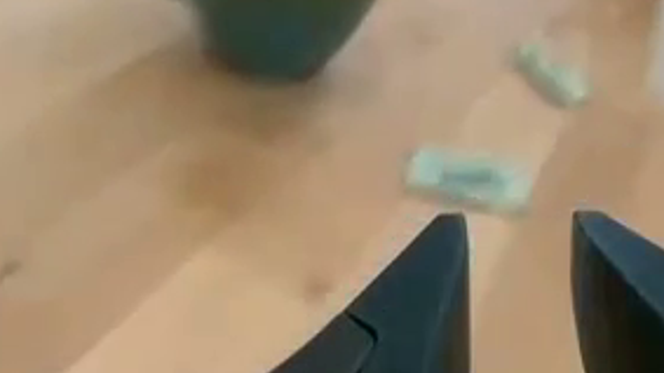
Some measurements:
distance camera to the point at (439,134): 38 cm
depth at the point at (148,353): 25 cm
more remote of the point at (475,317) and the point at (599,226): the point at (475,317)
the point at (116,55) range from camera: 37 cm
the point at (458,24)/the point at (256,109) closer to camera: the point at (256,109)
the point at (256,109) to the point at (439,134) straight line: 9 cm
